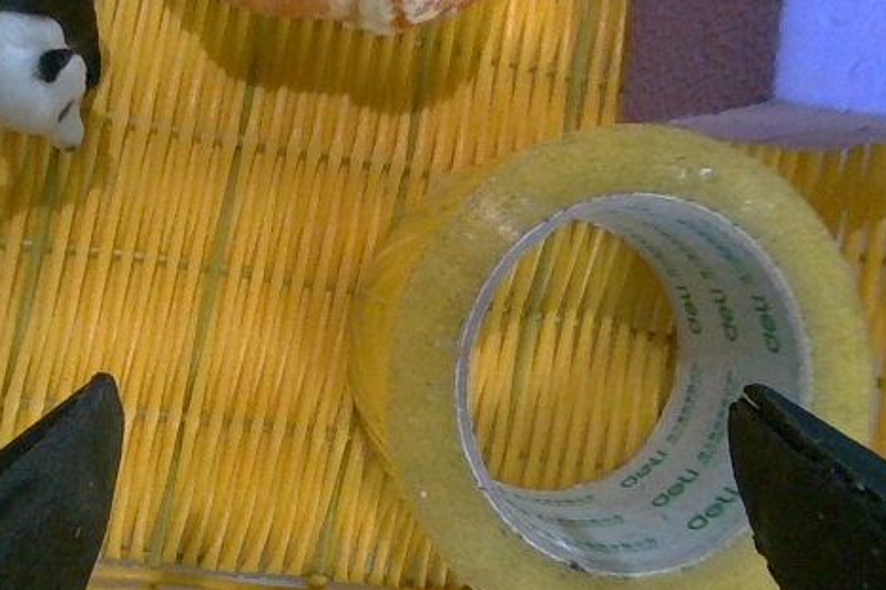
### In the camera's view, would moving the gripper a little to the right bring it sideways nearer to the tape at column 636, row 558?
Yes

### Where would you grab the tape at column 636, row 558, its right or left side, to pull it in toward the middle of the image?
Left

